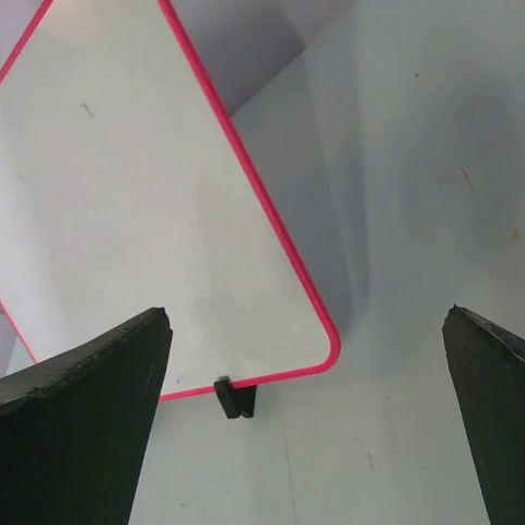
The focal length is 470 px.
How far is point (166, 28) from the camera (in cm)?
26.0
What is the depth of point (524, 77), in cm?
31.9
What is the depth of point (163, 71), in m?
0.272
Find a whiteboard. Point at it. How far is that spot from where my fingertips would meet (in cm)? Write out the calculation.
Where the fingertips would meet: pixel (307, 318), depth ≈ 14.9 cm
Whiteboard: pixel (103, 197), depth ≈ 34.9 cm
Ahead = object depth − fingertip depth = 34.9 − 14.9 = 20.0 cm
Right of the fingertips ≈ -15.2 cm
Down from the fingertips ≈ -6.7 cm
Distance = √(ahead² + right² + down²) = √(20.0² + (-15.2)² + (-6.7)²) = 26.0 cm
